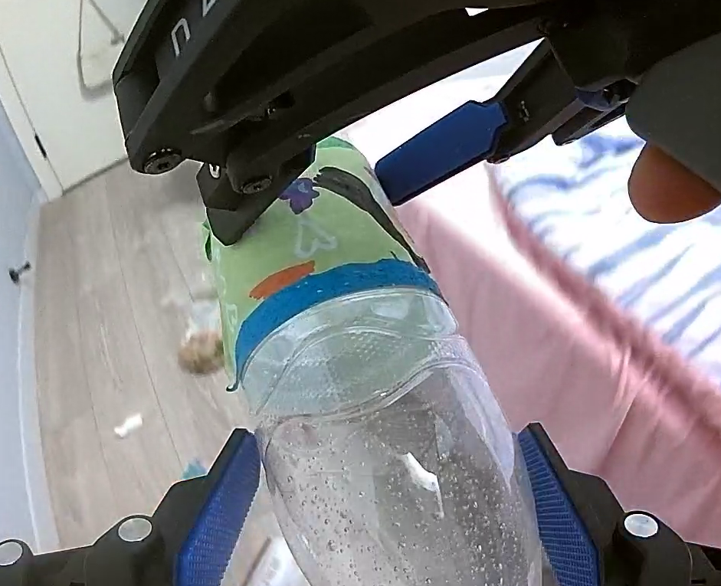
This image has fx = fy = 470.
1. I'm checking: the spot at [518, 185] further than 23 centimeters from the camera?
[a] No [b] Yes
[b] Yes
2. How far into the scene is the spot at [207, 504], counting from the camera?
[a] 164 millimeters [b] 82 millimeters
[b] 82 millimeters
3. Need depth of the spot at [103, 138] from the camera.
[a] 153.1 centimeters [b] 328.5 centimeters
[a] 153.1 centimeters
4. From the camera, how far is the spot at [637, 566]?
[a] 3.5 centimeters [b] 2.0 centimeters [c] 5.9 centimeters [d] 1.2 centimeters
[c] 5.9 centimeters
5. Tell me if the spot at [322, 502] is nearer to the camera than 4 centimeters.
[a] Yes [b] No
[b] No
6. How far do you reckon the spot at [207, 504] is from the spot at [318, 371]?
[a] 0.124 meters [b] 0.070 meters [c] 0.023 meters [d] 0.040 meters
[d] 0.040 meters
